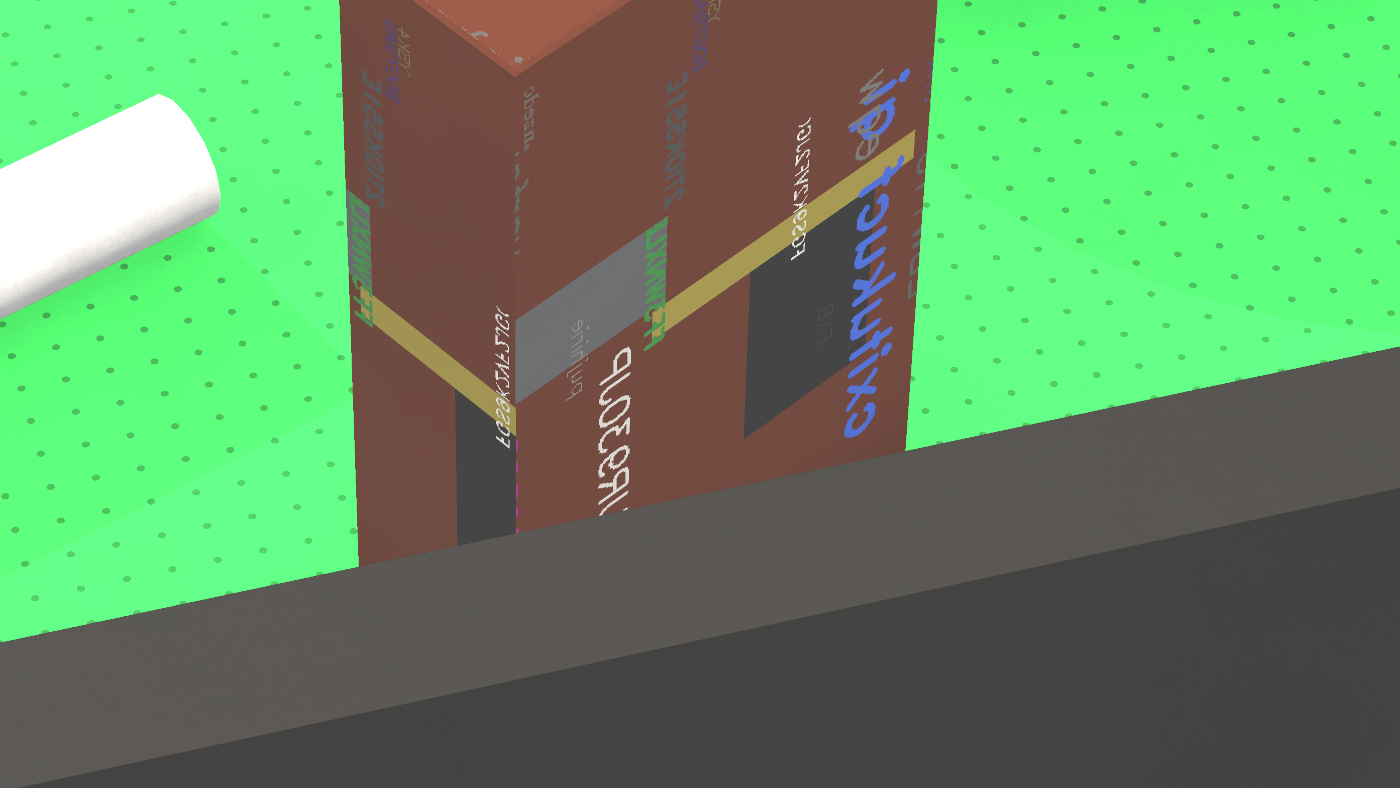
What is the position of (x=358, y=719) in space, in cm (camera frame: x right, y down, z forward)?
(-3.6, 3.5, 61.9)

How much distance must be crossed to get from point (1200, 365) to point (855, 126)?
0.134 meters

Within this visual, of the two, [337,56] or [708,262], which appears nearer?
[708,262]

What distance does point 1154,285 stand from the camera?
42.31 inches

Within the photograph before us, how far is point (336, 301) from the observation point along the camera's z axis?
1068 millimetres

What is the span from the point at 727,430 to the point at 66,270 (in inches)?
5.67

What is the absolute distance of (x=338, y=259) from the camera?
107.5 cm

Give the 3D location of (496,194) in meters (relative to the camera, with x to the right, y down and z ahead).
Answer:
(-0.031, -0.031, 0.891)

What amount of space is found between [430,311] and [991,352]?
0.166m

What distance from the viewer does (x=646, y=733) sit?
635mm

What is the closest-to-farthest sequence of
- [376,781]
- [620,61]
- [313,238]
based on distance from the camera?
[376,781]
[620,61]
[313,238]

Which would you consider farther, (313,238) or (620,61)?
(313,238)

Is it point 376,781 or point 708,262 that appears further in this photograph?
point 708,262

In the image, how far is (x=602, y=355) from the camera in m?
0.934

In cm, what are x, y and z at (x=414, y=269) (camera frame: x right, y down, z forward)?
(-4.5, -2.0, 92.4)

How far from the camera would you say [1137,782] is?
26.35 inches

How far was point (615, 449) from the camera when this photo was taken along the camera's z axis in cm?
95.4

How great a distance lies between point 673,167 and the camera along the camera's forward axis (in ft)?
3.008

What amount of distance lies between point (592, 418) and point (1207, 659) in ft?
0.977

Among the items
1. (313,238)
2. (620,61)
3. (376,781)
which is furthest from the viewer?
(313,238)

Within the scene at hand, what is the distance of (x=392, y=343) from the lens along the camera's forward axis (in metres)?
0.943

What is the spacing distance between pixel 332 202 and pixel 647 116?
7.57 inches
